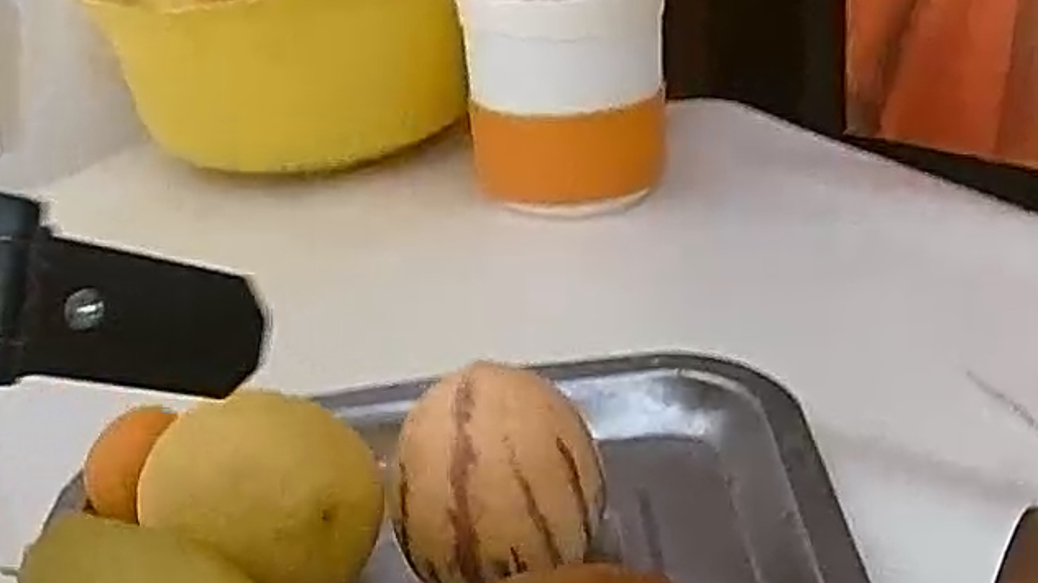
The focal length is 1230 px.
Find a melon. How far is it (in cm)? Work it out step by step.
Pixel: (491, 482)
Opposite edges: (390, 508), (593, 442)
Apparent size = √((593 − 390)² + (508 − 442)²) = 213 px
Real size ≈ 4.6 cm
Distance from the camera = focal length × real size ÷ apparent size = 1230 × 4.6 ÷ 213 = 26.6 cm
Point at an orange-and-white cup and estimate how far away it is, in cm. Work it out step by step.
Pixel: (564, 59)
Opposite edges: (471, 95), (664, 77)
Apparent size = √((664 − 471)² + (95 − 77)²) = 194 px
Real size ≈ 7.6 cm
Distance from the camera = focal length × real size ÷ apparent size = 1230 × 7.6 ÷ 194 = 48.2 cm
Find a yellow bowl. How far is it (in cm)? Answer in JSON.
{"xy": [317, 74], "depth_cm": 48.5}
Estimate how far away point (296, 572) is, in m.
0.268
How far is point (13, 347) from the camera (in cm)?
14.1
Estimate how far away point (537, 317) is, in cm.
41.7
